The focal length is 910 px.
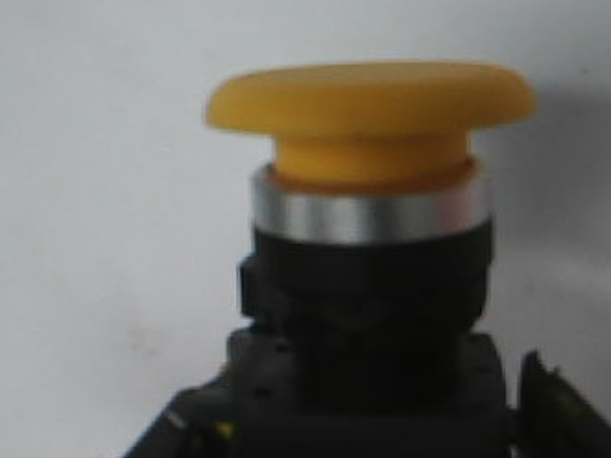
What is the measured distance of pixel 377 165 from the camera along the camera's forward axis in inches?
3.70

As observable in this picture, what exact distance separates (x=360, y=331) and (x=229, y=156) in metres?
0.096

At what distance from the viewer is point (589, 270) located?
0.554ft

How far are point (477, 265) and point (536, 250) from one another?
78 mm

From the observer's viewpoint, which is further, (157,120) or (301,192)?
(157,120)

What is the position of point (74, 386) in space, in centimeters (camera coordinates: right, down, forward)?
(-5.0, 3.4, 20.4)

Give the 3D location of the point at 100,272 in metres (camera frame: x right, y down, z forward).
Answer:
(-0.044, 0.009, 0.198)

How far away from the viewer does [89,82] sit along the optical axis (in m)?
0.193

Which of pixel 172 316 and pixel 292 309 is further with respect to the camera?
pixel 172 316

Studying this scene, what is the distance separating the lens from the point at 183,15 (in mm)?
185

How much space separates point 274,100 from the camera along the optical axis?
0.310 ft

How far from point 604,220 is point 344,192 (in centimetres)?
8.9

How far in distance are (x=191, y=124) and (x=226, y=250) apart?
0.027m

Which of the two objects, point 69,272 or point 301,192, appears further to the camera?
point 69,272

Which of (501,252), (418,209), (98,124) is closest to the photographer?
(418,209)

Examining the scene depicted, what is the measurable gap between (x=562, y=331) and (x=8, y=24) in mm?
131

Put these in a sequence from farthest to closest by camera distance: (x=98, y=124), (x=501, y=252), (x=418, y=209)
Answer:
(x=98, y=124), (x=501, y=252), (x=418, y=209)

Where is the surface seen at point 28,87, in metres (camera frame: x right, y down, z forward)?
(-0.059, -0.030, 0.197)

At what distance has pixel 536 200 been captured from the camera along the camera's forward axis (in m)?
0.170

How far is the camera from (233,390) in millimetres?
103

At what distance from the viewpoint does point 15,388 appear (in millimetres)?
208

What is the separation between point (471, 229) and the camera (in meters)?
0.096

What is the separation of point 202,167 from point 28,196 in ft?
0.134
